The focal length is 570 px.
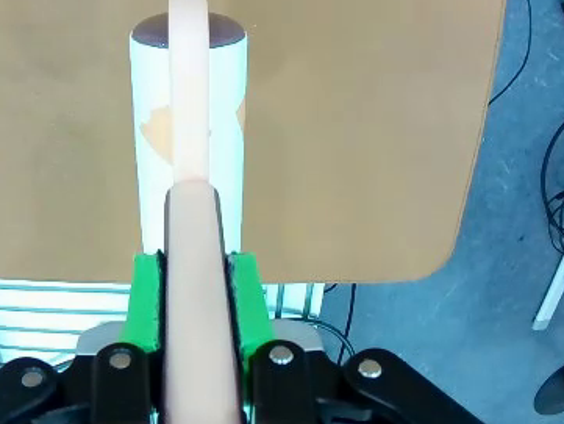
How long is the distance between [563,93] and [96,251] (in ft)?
4.27

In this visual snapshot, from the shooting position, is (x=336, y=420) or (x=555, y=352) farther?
(x=555, y=352)

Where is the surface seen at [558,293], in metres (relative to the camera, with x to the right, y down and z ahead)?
(0.900, 0.275, 1.676)

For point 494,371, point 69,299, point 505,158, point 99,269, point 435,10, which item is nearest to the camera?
point 435,10

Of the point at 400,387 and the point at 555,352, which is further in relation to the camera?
the point at 555,352

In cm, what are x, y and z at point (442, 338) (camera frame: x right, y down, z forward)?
(51.3, 40.2, 171.6)

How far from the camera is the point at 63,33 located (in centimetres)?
32.8

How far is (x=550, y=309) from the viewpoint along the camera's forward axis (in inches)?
67.51

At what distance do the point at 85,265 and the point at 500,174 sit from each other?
4.099ft

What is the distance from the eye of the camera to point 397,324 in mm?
1653

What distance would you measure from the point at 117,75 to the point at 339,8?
0.15 meters

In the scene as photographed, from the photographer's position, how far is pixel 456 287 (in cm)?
160.9

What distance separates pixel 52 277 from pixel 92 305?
0.270 ft

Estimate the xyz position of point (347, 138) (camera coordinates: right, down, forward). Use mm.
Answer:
(47, -51, 397)

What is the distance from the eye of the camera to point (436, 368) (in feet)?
5.87

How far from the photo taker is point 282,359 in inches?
4.89

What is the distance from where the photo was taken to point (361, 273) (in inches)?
18.30

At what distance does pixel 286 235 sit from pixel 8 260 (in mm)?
223

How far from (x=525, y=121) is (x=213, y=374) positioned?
4.618 ft

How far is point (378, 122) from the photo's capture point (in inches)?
15.50

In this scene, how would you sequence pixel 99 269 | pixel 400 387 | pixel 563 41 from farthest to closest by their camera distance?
pixel 563 41
pixel 99 269
pixel 400 387

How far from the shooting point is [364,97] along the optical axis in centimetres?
38.2
